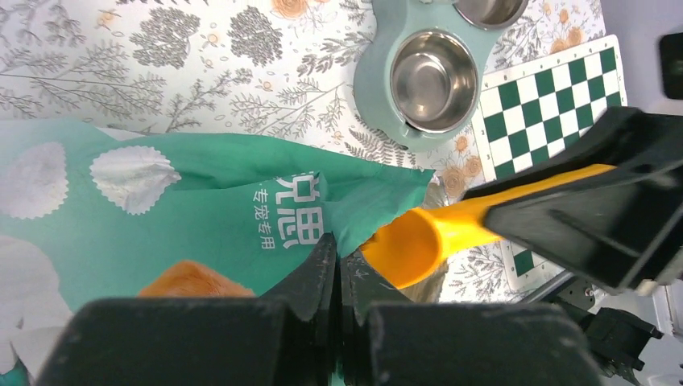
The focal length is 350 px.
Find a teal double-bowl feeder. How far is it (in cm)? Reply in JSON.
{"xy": [418, 75], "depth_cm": 43.6}
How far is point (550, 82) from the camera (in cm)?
53.7
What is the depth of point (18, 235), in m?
0.215
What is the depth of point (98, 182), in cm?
19.8
